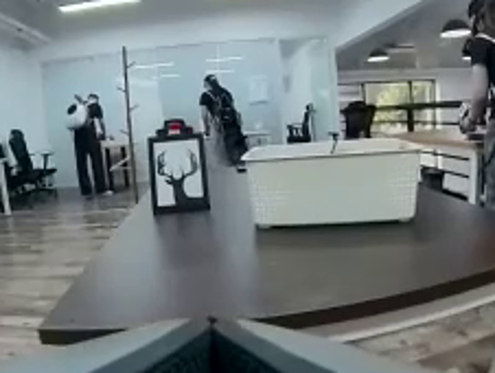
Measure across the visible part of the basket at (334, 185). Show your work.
Physical span: about 33.2 cm
Edges: (249, 186), (419, 178)
Span in pixels = sqrt((419 - 249)^2 + (186 - 178)^2) = 170 px
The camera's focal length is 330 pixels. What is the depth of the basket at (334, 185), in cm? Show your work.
Depth = focal length * physical span / span in pixels = 330 * 33.2 / 170 = 64.4 cm
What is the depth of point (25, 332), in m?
1.50
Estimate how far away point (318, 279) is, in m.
0.43
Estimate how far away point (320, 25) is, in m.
5.24
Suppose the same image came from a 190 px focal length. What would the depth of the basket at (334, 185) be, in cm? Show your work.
Depth = focal length * physical span / span in pixels = 190 * 33.2 / 170 = 37.1 cm
